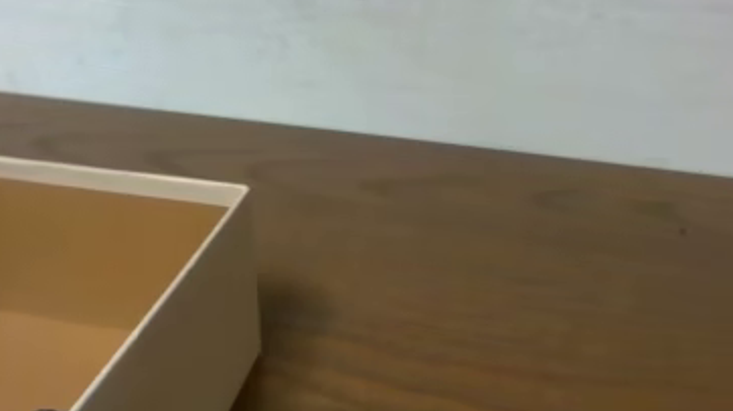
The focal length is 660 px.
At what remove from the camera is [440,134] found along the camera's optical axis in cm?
60.1

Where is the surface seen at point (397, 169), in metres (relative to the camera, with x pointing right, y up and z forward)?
(0.027, 0.031, 0.564)

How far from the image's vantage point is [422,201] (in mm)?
515

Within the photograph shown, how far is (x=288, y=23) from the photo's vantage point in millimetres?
585

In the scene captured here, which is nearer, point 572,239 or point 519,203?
point 572,239

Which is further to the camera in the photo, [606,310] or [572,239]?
[572,239]

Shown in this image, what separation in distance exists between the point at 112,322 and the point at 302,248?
136mm

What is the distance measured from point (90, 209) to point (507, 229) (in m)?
0.285

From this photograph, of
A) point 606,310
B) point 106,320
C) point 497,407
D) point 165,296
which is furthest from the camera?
point 606,310

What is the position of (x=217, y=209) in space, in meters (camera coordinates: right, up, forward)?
(-0.072, -0.002, 0.323)

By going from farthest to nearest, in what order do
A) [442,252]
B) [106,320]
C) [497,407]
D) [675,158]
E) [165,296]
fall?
[675,158] > [442,252] > [106,320] > [497,407] > [165,296]

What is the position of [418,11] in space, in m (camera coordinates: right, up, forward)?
(0.044, 0.161, 0.552)

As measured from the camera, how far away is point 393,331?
37.9cm

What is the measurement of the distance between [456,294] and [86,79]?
460 mm

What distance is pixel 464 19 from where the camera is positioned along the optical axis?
21.48 inches

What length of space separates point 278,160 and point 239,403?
0.928 ft

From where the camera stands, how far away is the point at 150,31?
0.623 meters

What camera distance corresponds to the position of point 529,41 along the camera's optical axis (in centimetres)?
54.2

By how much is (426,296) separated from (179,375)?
0.637ft

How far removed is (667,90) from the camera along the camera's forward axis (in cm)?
53.8

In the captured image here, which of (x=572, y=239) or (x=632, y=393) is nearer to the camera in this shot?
(x=632, y=393)

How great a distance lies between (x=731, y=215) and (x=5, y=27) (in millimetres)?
687

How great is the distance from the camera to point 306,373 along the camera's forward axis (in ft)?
1.137
